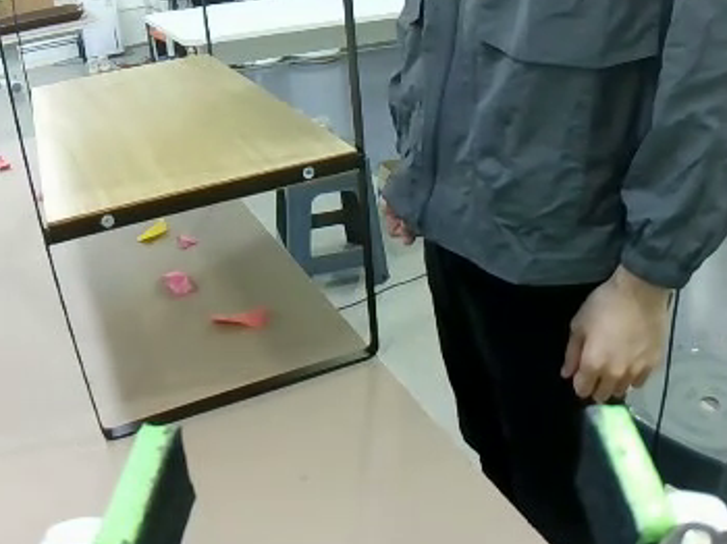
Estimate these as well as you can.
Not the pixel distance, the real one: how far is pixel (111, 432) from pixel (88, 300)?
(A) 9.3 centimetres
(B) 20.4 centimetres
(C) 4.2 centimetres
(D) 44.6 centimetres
B
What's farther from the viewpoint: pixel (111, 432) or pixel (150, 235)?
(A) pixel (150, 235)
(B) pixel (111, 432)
A
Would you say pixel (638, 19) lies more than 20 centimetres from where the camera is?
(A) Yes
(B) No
A
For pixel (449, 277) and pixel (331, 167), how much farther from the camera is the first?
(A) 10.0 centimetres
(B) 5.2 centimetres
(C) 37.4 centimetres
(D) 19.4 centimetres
C
